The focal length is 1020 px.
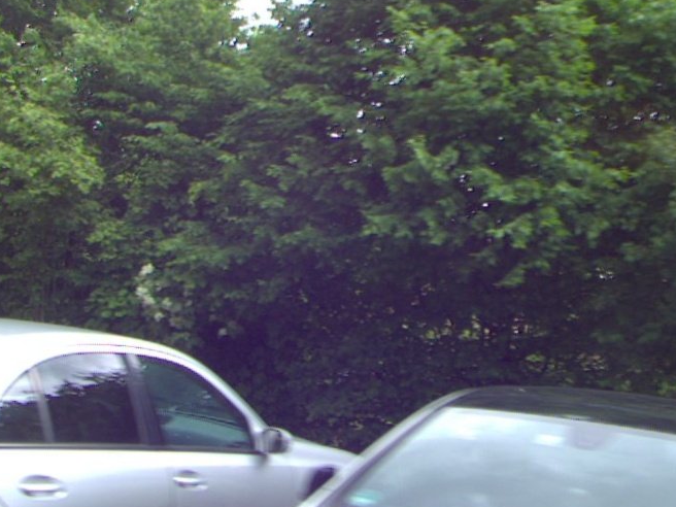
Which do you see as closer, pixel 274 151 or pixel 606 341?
pixel 606 341

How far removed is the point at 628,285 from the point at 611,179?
114cm

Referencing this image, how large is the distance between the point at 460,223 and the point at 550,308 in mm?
2156

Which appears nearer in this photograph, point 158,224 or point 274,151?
point 274,151

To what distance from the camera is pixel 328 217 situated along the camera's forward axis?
11626 millimetres

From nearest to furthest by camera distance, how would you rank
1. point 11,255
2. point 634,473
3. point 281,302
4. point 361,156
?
point 634,473, point 361,156, point 281,302, point 11,255

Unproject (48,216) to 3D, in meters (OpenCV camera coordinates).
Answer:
(-3.82, -0.45, 13.34)

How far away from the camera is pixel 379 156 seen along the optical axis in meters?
10.6

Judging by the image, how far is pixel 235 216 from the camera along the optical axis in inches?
488

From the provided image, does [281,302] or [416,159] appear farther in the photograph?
[281,302]

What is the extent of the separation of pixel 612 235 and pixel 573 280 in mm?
600

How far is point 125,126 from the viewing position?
14.0m

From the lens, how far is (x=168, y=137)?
12.9 metres

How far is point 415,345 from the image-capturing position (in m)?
12.3

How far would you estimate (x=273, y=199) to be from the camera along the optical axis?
1130 cm

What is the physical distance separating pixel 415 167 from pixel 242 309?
319cm

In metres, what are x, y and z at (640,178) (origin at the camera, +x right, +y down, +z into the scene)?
(2.94, -0.67, 10.30)

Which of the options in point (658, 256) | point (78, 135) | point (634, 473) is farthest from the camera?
point (78, 135)

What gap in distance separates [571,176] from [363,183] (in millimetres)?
2121

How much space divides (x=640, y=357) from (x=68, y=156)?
7389 mm

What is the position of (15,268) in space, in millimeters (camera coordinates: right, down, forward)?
(-4610, 202, 14383)

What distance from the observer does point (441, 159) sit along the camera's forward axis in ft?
31.5

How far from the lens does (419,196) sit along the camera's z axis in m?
10.5
